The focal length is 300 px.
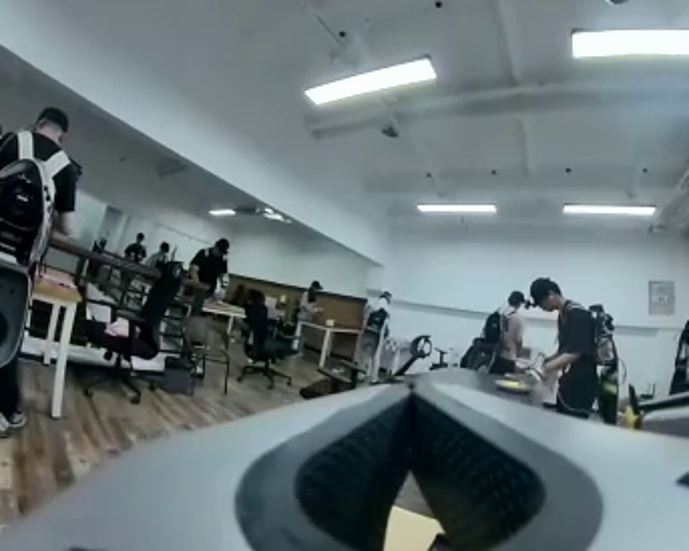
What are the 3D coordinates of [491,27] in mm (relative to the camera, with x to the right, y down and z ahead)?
(1216, -2202, 1938)

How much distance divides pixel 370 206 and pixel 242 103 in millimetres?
2813

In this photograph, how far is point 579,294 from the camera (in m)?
3.890

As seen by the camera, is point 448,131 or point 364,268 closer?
point 448,131

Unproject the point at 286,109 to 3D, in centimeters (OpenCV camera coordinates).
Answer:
(-84.4, -218.2, 372.7)

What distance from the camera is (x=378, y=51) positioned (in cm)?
261.0

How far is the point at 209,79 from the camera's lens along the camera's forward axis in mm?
2874

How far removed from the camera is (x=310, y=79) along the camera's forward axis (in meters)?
3.202

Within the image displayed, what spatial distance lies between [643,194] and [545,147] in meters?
1.882

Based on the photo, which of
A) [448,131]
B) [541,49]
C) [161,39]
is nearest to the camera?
[541,49]

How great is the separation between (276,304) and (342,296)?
116.6cm

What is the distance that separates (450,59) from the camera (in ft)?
7.955

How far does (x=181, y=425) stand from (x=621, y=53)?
383.4 cm

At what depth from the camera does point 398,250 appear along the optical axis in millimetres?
5495

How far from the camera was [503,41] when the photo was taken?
2017 millimetres

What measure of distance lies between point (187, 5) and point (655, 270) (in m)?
7.281

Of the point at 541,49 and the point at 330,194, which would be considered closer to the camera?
the point at 541,49

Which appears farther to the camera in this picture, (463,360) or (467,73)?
(463,360)

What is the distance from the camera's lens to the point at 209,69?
9.304 feet

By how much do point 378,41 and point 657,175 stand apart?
159.02 inches

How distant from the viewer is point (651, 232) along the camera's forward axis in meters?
3.309

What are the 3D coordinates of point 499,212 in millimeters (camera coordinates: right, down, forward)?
(2567, -1040, 4531)

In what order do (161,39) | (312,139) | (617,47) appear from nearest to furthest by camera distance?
(617,47)
(161,39)
(312,139)
